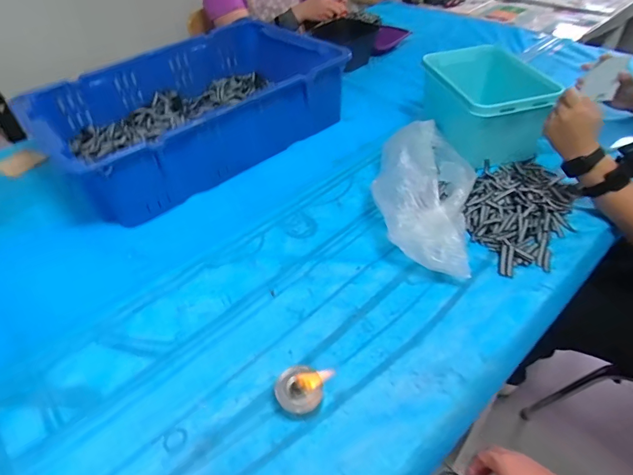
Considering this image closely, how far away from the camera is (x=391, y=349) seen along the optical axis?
605 mm

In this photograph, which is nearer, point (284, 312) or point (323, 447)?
point (323, 447)

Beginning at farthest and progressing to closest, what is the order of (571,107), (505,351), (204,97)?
1. (204,97)
2. (571,107)
3. (505,351)

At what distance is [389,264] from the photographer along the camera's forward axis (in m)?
0.71

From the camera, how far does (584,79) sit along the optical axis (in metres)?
0.90

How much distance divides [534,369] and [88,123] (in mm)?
1295

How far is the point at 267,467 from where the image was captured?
1.643ft

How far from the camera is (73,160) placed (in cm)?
73.8

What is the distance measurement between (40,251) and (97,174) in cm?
19.9

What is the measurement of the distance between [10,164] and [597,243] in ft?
4.05

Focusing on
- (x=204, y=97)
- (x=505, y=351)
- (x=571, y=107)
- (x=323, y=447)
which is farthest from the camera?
(x=204, y=97)

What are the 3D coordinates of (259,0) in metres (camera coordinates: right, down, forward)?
(-0.201, -0.832, 1.469)

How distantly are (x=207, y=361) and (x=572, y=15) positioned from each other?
4.489 ft

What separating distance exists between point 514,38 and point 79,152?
3.823 feet

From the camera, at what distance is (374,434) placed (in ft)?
1.71

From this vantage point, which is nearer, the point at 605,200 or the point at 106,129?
the point at 605,200

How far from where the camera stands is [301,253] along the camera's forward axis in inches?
29.37

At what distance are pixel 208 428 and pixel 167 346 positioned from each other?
0.483 ft

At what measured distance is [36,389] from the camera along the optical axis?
0.59m

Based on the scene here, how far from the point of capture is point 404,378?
0.57m

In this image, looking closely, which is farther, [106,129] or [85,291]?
[106,129]

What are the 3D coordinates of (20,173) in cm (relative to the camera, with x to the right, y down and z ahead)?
(-67.5, -14.6, 95.3)

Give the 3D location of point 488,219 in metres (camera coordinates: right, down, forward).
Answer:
(0.295, -0.030, 0.717)
